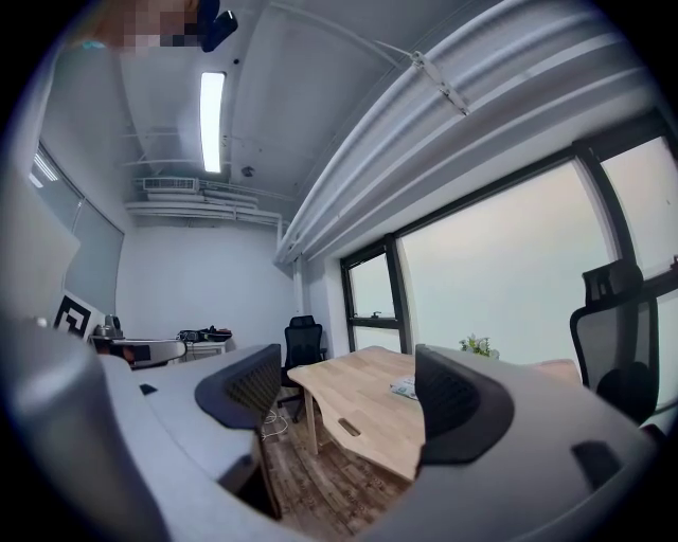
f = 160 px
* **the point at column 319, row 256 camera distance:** 2.32 m
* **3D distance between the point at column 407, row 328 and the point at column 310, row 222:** 1.46 m
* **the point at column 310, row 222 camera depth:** 1.70 m
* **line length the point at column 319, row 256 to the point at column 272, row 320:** 1.39 m
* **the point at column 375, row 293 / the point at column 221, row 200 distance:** 2.70 m
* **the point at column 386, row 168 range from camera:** 0.94 m
